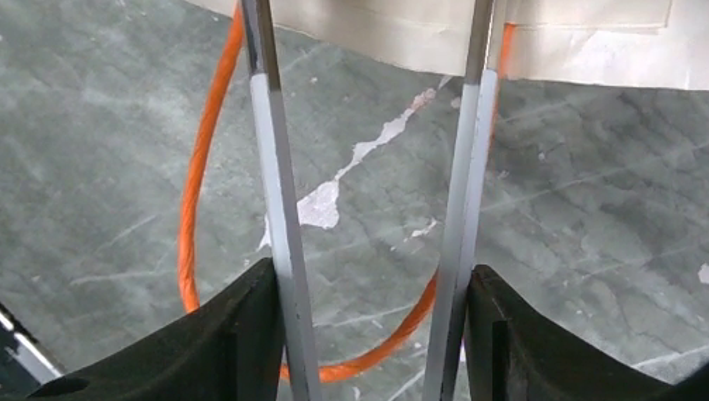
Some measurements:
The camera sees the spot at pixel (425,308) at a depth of 9.0 inches.
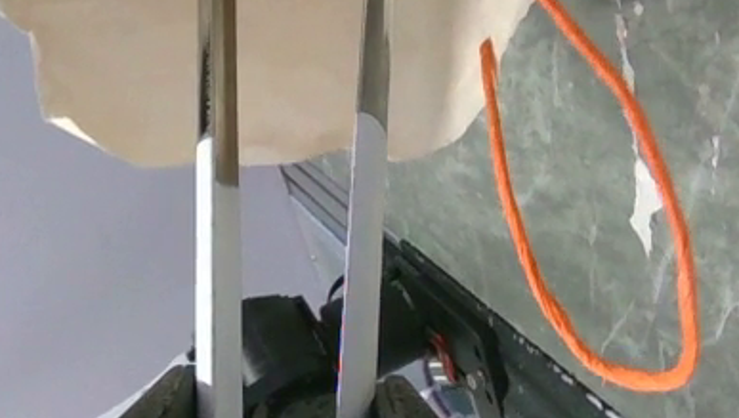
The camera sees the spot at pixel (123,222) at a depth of 30.2 inches.
